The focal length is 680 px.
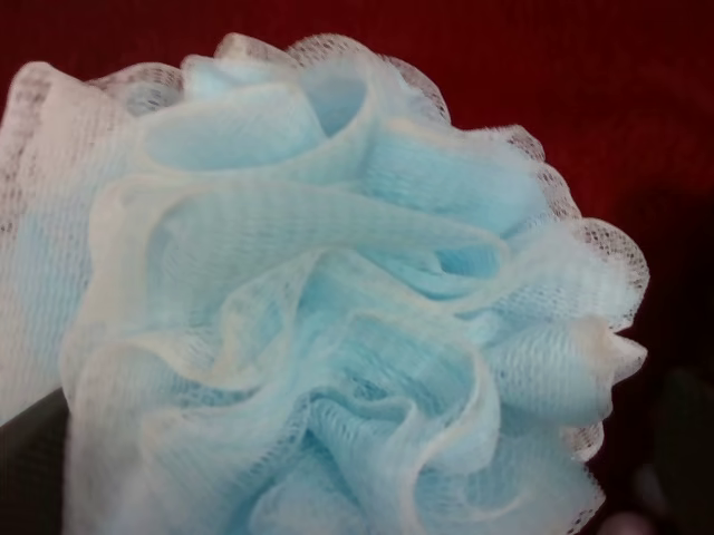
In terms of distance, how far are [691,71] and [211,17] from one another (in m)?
0.145

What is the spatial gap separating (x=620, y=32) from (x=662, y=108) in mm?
25

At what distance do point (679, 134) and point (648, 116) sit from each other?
0.010 metres

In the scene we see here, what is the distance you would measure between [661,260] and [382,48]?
0.344 ft

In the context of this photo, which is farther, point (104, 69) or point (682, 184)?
point (104, 69)

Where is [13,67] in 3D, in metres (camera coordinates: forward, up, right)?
(0.231, 0.068, -0.117)

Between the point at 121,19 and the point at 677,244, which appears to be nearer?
the point at 677,244

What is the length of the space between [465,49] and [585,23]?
0.113 feet

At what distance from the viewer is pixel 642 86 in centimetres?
19.8

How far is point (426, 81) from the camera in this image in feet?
0.669

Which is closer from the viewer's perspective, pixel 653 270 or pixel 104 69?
pixel 653 270

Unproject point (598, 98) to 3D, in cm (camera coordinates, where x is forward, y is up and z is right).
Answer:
(20.1, 5.0, 7.0)

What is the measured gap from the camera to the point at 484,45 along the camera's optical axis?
205 millimetres

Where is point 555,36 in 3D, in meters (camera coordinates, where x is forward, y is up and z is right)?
(0.201, 0.068, 0.057)

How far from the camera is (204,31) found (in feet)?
0.718

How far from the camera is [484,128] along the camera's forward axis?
0.679 ft

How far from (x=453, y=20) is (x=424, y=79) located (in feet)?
0.068

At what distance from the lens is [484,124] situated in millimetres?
207

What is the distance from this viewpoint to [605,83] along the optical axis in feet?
0.656

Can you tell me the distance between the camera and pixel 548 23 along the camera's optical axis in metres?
0.201

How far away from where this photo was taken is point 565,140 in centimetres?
20.4
